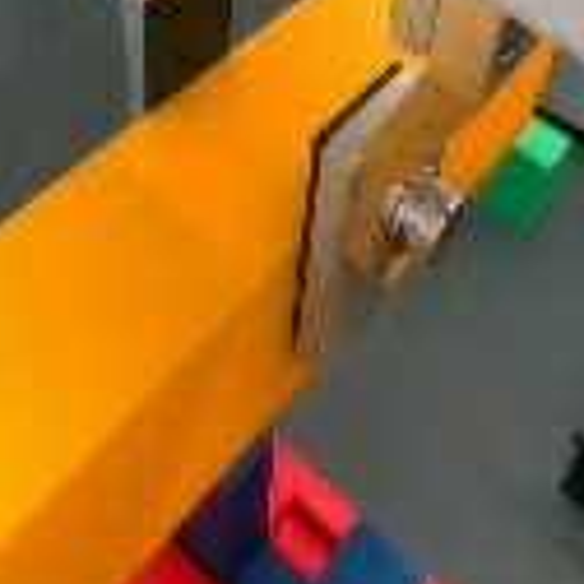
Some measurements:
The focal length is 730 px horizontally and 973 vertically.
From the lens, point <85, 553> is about 12 centimetres away.
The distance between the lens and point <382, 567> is 26 centimetres.
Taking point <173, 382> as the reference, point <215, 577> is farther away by 18 centimetres.
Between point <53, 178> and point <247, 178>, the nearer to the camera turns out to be point <247, 178>.
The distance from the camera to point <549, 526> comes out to 40 centimetres.
